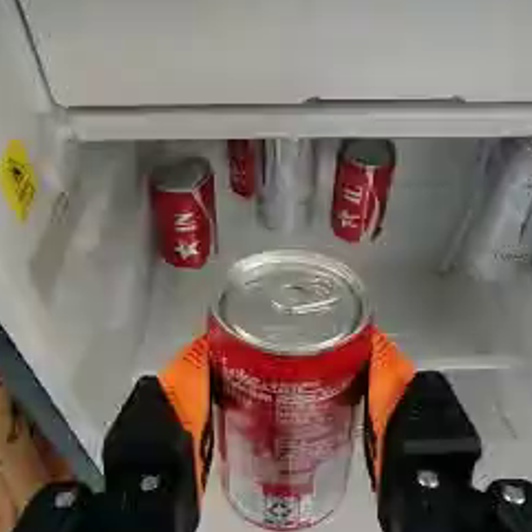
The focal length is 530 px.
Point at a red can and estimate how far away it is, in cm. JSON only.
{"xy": [182, 184], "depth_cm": 46.4}
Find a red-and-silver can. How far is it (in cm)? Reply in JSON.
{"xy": [290, 321], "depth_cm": 17.1}
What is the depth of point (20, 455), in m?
0.568
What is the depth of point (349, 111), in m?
0.276
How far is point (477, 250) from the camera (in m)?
0.511
